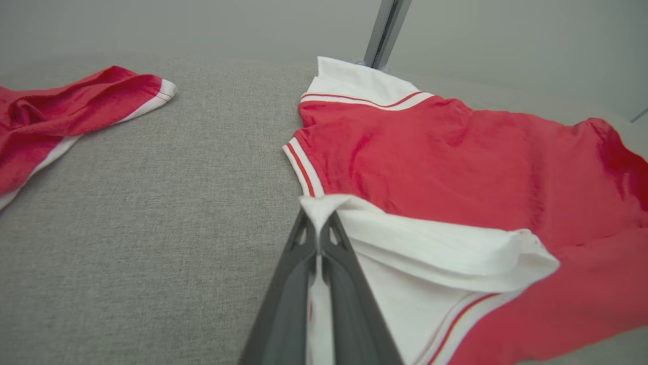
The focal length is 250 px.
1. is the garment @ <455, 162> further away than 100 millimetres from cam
yes
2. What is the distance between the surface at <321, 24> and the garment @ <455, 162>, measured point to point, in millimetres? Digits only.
523
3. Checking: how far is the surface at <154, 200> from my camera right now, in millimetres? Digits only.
168
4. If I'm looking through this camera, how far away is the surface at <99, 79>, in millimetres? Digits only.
215
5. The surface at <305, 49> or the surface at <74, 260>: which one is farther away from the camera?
surface at <305, 49>
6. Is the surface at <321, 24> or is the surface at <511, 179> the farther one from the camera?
surface at <321, 24>
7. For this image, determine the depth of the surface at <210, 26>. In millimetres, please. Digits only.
546
